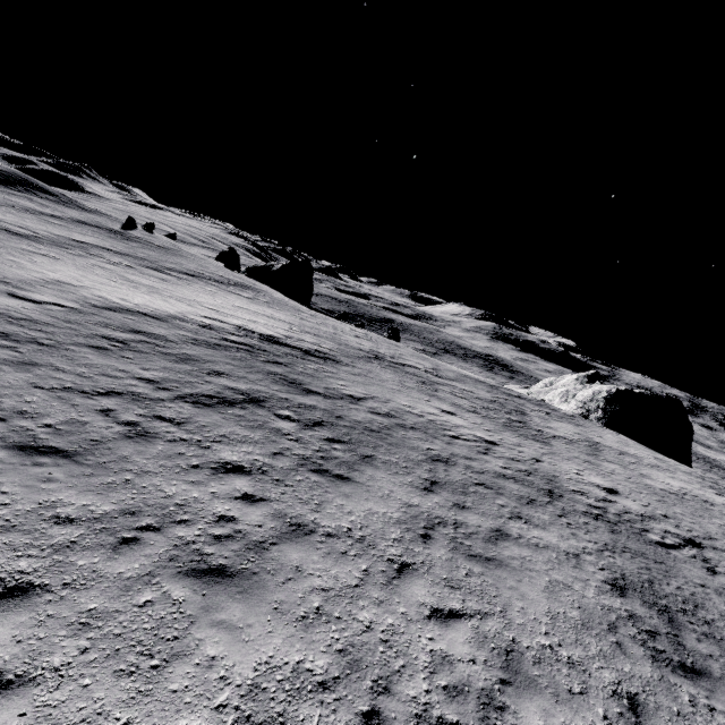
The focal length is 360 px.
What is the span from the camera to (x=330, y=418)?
12.8 meters

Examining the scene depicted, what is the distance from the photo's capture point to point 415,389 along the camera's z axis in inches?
854

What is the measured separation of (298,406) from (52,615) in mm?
8875

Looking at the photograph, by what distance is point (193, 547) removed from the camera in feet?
19.0

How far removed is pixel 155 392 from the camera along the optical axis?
399 inches

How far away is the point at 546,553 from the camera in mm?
9430

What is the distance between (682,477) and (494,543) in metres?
23.1

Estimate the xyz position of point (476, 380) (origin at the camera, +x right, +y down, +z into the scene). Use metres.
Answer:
(10.27, 1.58, 32.69)

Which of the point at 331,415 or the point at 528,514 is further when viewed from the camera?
the point at 331,415

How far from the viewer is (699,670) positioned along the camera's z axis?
726cm

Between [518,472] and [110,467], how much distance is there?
1352 centimetres

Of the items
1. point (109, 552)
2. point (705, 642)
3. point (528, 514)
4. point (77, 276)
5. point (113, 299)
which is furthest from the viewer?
point (77, 276)

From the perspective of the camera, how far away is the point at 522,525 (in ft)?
34.2

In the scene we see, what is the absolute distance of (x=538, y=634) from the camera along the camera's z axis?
663cm

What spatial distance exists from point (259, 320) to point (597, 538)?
21.5 m

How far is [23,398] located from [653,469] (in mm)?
30460

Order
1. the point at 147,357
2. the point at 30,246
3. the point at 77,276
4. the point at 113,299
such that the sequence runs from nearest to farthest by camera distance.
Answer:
the point at 147,357 < the point at 113,299 < the point at 77,276 < the point at 30,246

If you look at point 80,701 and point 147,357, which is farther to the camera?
point 147,357

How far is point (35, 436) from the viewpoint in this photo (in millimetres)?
6871

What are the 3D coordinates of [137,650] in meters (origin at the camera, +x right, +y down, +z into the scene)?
(-2.60, 3.34, 4.20)

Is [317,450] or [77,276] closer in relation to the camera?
[317,450]

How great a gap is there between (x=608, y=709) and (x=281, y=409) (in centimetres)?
995

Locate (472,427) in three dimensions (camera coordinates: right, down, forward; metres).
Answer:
(5.57, 3.28, 18.27)
